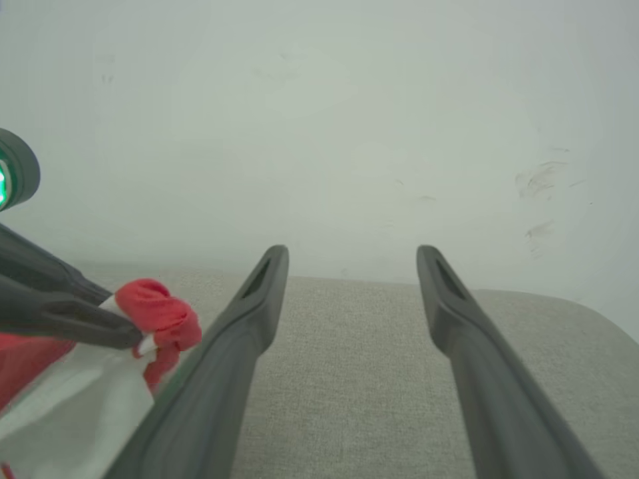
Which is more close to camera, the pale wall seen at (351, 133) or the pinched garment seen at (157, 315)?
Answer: Pretty sure it's the pinched garment.
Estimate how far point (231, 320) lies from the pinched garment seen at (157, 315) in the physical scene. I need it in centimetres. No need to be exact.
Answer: I'd say 7 cm.
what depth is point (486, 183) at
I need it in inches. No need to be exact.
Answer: Its depth is about 21 in.
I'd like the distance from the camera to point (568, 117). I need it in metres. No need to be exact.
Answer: Approximately 0.48 m.
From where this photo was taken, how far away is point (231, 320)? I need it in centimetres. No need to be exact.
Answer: Looks like 8 cm.
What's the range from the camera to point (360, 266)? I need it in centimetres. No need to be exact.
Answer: Roughly 64 cm from the viewpoint.
